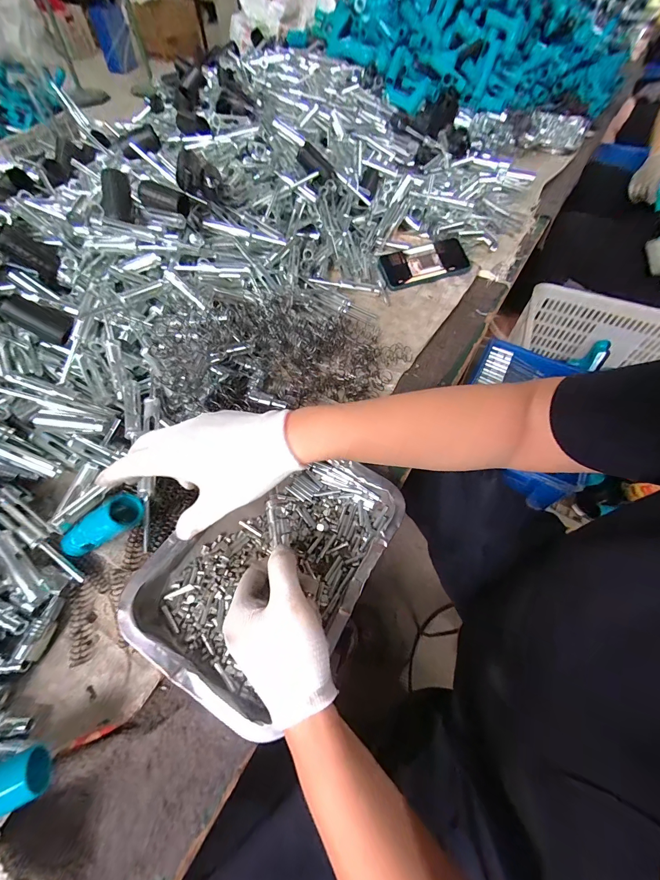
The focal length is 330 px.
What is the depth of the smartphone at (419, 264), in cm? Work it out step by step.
Opposite edges: (381, 274), (466, 253)
Real size across the line of sight ≈ 16.1 cm
Apparent size = √((466 - 381)² + (274 - 253)²) = 88 px
Distance = focal length · real size / apparent size = 330 · 16.1 / 88 = 60.4 cm
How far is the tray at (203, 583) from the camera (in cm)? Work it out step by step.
Opposite edges: (358, 464), (204, 708)
Real size across the line of sight ≈ 29.3 cm
Apparent size = √((358 - 204)² + (708 - 464)²) = 289 px
Distance = focal length · real size / apparent size = 330 · 29.3 / 289 = 33.5 cm
